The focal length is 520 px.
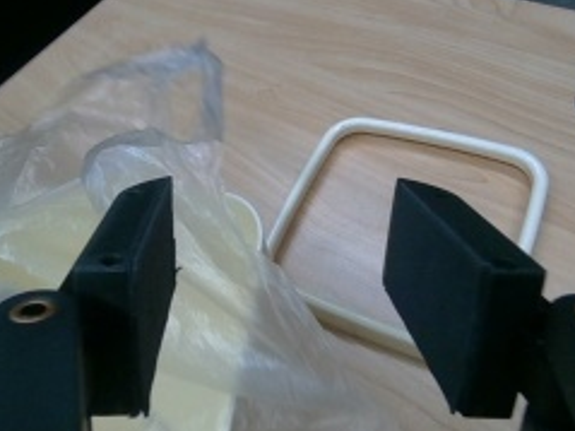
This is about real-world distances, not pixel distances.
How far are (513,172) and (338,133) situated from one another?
4.97 inches

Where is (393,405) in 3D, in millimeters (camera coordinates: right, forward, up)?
(60, 312, -109)

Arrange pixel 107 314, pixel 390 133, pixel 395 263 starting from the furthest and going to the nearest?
pixel 390 133, pixel 395 263, pixel 107 314

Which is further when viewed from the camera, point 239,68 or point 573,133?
point 239,68

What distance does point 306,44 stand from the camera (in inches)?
19.71

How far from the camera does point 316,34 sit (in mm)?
504

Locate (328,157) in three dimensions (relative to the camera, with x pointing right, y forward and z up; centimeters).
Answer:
(3.1, 42.1, 4.6)

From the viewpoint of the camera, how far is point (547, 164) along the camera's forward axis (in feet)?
1.241

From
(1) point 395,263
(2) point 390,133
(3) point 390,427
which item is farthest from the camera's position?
(2) point 390,133

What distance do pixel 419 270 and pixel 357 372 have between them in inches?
9.69

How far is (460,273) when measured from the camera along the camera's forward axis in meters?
0.082

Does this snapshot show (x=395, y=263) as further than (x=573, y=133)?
No

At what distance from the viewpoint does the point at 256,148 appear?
1.447ft

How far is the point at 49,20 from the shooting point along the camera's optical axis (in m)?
0.843

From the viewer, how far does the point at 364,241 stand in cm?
37.3

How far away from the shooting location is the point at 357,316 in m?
0.339

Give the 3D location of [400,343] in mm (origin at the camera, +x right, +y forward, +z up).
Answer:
(67, 327, -76)

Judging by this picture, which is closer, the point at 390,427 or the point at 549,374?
the point at 549,374

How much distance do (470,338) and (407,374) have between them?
256mm

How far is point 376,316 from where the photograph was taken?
343mm

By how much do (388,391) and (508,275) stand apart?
0.261 metres

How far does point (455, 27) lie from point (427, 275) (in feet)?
1.422

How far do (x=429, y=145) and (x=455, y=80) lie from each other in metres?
0.071
